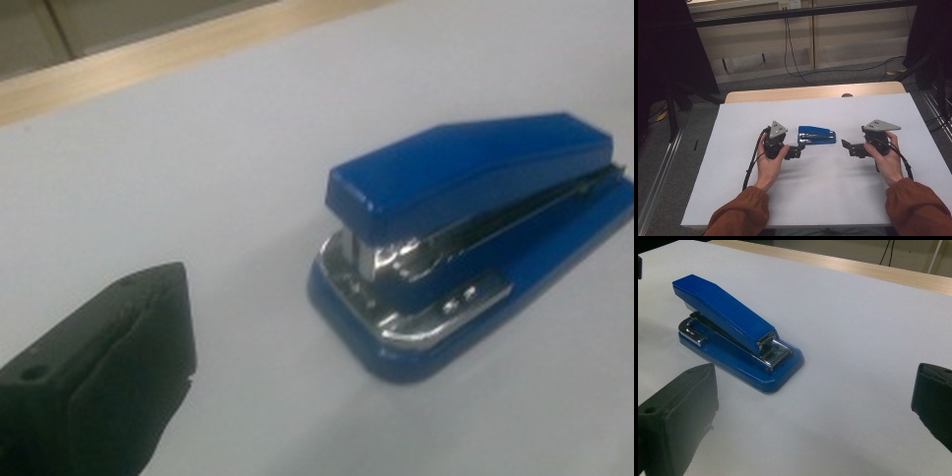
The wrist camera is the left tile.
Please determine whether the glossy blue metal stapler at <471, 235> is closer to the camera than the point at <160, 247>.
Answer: Yes.
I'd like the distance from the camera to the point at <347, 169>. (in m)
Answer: Approximately 0.128 m.
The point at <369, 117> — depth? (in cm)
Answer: Approximately 24.9 cm.
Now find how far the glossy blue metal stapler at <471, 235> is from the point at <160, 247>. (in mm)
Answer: Approximately 117 mm.
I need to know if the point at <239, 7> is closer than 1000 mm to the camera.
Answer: No.
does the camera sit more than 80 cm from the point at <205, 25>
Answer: No.
